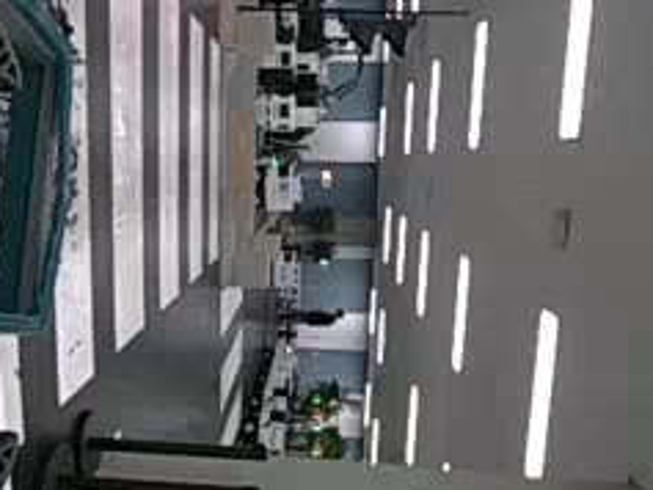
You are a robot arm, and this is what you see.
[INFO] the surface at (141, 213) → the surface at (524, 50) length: 338 cm
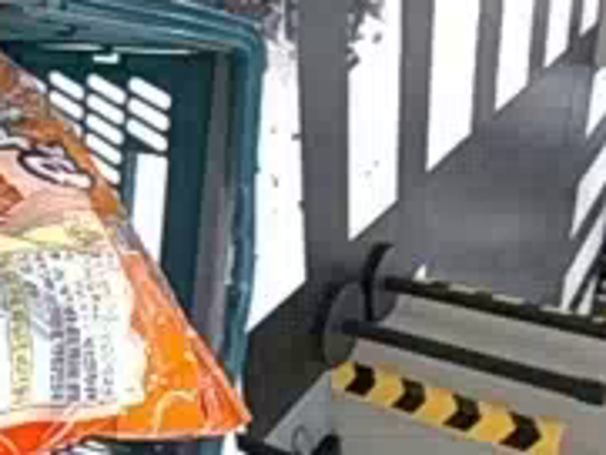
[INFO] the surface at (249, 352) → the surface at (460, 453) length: 90 cm
